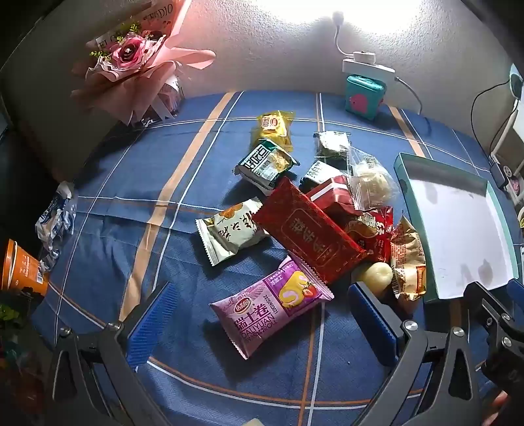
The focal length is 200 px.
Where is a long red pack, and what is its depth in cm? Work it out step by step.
Location: (288, 215)
Edge pixels: (268, 197), (347, 270)
Size in the image = sqrt((347 - 268)^2 + (270 - 197)^2) = 108 px
Real size: about 11.6 cm
Depth = focal length * real size / size in the image = 200 * 11.6 / 108 = 21.5 cm
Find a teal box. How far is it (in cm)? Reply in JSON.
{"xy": [364, 93], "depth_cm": 31.1}
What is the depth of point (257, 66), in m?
0.391
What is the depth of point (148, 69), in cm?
25.6
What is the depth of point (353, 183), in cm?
20.5
